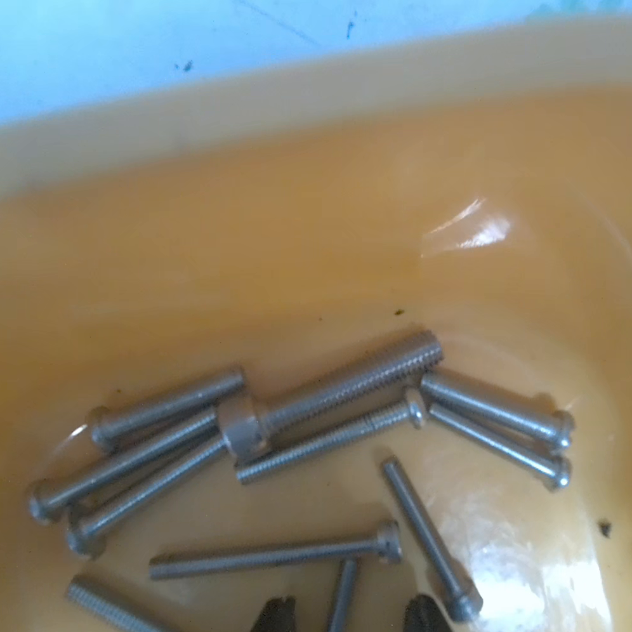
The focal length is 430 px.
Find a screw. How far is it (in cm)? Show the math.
Position in the image: (461, 599)
Endpoints: (390, 457), (471, 620)
Span in pixels = sqrt((471 - 390)^2 + (620 - 457)^2) = 182 px
Real span: about 3.8 cm
Depth = focal length * real span / span in pixels = 430 * 3.8 / 182 = 9.0 cm
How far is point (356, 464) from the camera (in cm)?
9.5
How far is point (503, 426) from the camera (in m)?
0.094
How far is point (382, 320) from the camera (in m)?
0.093
